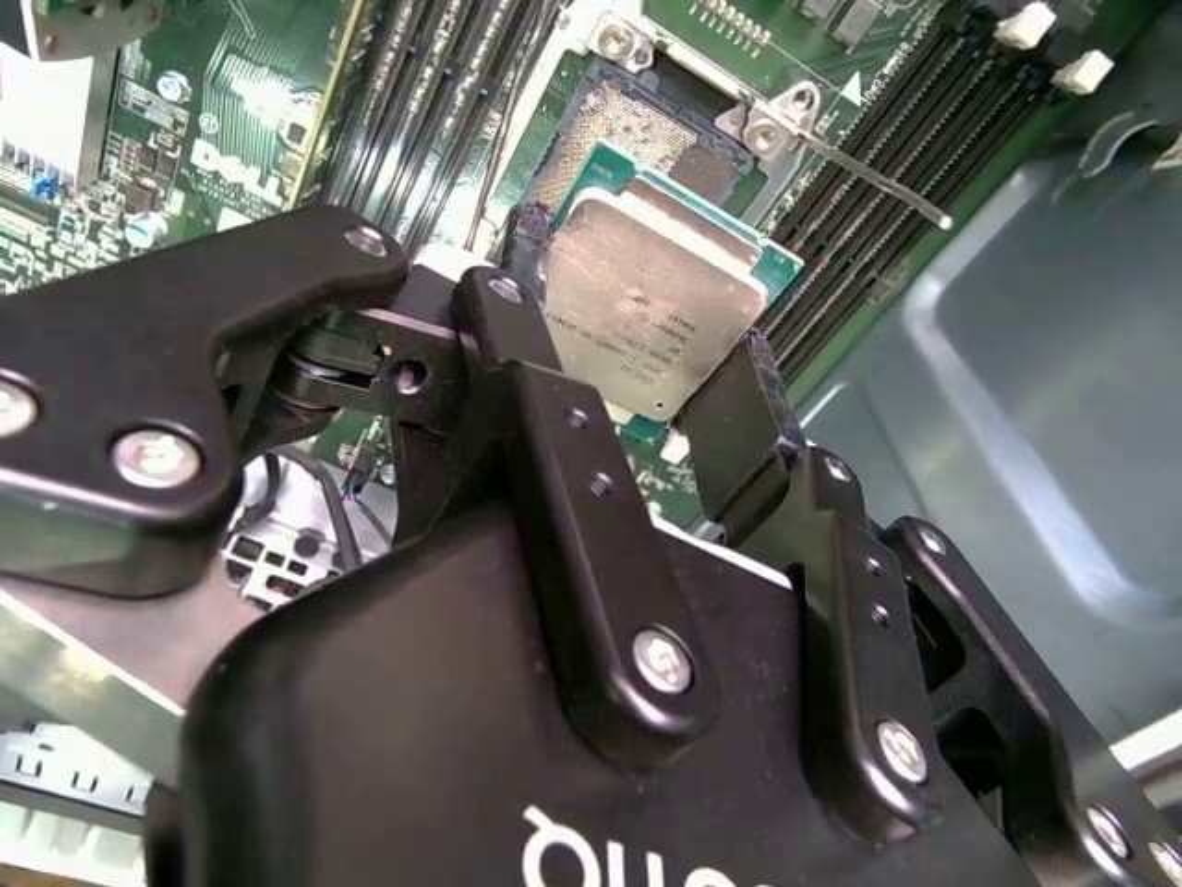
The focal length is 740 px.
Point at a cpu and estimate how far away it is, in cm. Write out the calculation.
Pixel: (651, 298)
Edge pixels: (555, 234), (732, 348)
Size in pixels = √((732 - 555)² + (348 - 234)²) = 211 px
True size ≈ 4.3 cm
Depth = focal length · true size / size in pixels = 740 · 4.3 / 211 = 15.1 cm
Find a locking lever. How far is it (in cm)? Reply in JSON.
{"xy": [868, 182], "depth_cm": 20.5}
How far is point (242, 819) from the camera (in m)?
0.048
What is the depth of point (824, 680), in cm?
8.1
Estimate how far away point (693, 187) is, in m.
0.207
